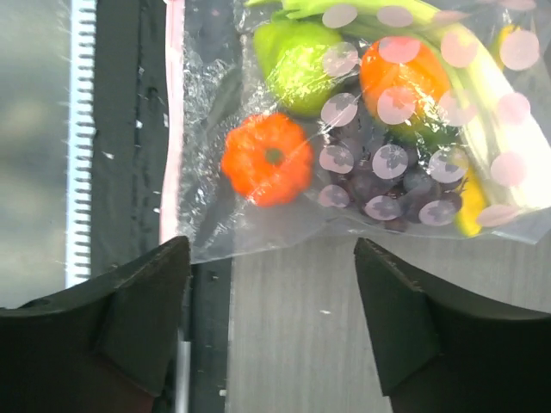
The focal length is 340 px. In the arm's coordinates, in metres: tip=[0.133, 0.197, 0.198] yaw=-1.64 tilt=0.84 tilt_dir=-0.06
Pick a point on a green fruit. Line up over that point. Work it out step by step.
Green fruit: at (291, 49)
Where the gripper would land: (275, 218)
Offset right in the picture: about 0.012 m
Offset up in the picture: about 0.135 m
Picture right, in the arm's axes = (cos(yaw), sin(yaw)) = (cos(-1.64), sin(-1.64)) = (-0.069, -0.998)
Picture up, in the arm's axes = (-sin(yaw), cos(yaw)) = (0.998, -0.069)
Move = offset right * picture right + offset up * picture up = 0.012 * (-0.069, -0.998) + 0.135 * (0.998, -0.069) = (0.134, -0.021) m
Target = tip + move = (0.133, 0.197) + (0.134, -0.021) = (0.267, 0.176) m
Length of the move = sqrt(0.134^2 + (-0.021)^2) = 0.136 m
Lined up before moving (within 0.02 m)? 0.136 >= 0.02, so no
